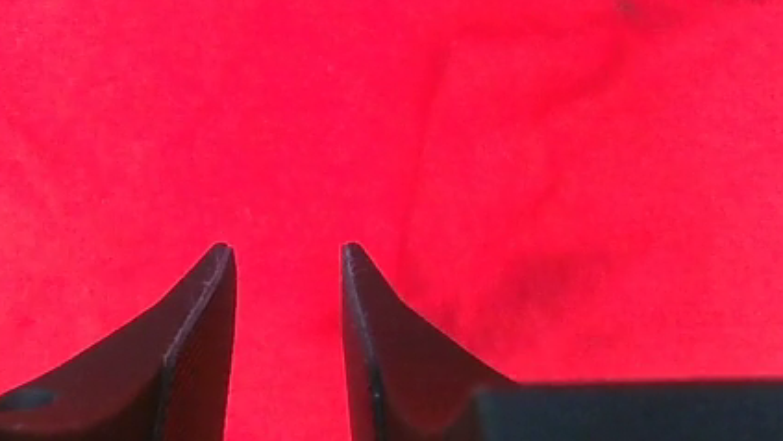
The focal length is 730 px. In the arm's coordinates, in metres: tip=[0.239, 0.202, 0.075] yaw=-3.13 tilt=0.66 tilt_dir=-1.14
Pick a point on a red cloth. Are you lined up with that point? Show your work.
Red cloth: at (517, 2)
Going straight down, the gripper lands at: (355, 176)
Error right in the picture ≈ 0.041 m
Error up in the picture ≈ 0.049 m
Picture right, in the arm's axes = (cos(yaw), sin(yaw)) = (cos(-3.13), sin(-3.13)) = (-1.000, -0.012)
Picture up, in the arm's axes = (-sin(yaw), cos(yaw)) = (0.012, -1.000)
Move = error right × picture right + error up × picture up = 0.041 × (-1.000, -0.012) + 0.049 × (0.012, -1.000) = (-0.040, -0.049) m
Goal = tip + move = (0.239, 0.202) + (-0.040, -0.049) = (0.199, 0.153) m
Distance to move = √((-0.040)² + (-0.049)²) = 0.063 m
Lined up (within 0.02 m)? 0.063 ≥ 0.02, so no
